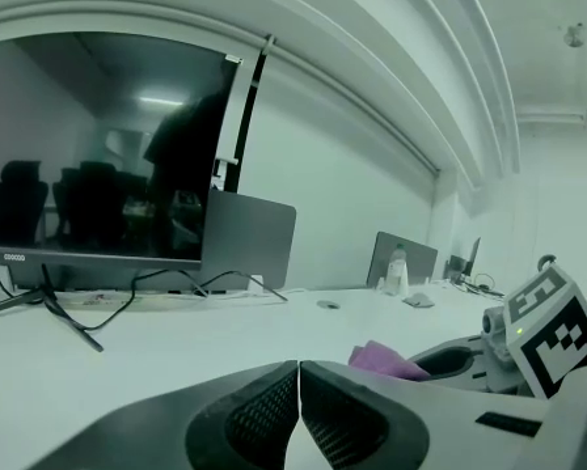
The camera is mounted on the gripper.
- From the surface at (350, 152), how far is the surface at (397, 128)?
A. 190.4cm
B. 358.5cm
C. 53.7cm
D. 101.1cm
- C.
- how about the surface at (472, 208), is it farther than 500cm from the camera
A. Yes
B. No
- B.
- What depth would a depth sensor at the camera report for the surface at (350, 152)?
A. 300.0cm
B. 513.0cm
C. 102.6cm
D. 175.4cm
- C.
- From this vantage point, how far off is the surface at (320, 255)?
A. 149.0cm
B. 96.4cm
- B.
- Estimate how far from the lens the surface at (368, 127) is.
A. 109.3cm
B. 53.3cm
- A.
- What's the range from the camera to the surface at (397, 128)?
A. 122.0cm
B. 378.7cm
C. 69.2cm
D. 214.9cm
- A.
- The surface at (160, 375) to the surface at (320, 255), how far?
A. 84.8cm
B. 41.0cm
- A.
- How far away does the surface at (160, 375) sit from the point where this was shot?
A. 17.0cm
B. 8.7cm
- A.
